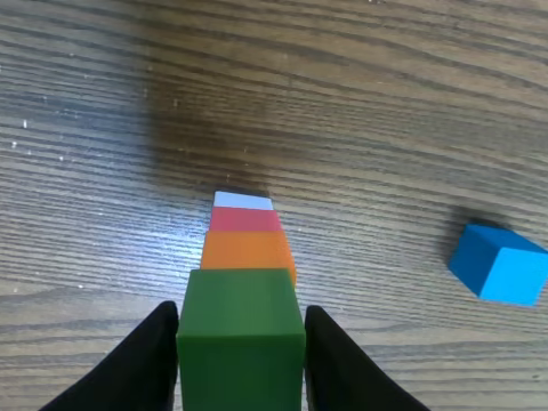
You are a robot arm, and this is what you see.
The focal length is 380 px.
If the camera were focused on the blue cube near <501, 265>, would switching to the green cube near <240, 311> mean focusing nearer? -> yes
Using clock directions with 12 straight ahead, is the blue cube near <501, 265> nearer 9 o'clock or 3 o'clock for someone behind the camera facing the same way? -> 3 o'clock
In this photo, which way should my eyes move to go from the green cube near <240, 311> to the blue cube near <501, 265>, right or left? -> right
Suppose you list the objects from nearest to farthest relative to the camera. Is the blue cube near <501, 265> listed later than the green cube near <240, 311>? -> yes
